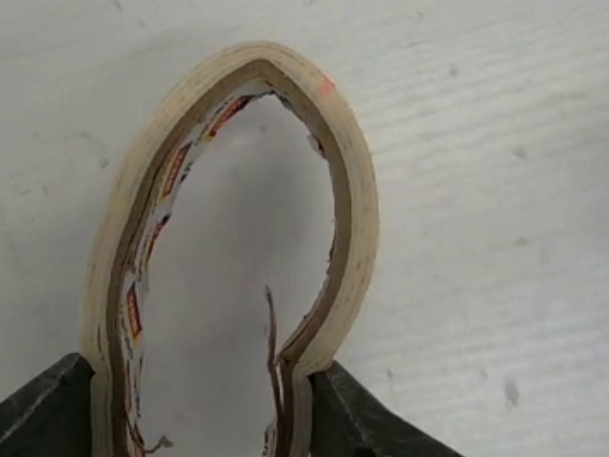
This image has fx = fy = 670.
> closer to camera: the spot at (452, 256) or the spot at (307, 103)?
That would be the spot at (307, 103).
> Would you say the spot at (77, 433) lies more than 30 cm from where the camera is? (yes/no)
no
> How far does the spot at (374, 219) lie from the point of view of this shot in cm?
I'd estimate 14.0 cm.
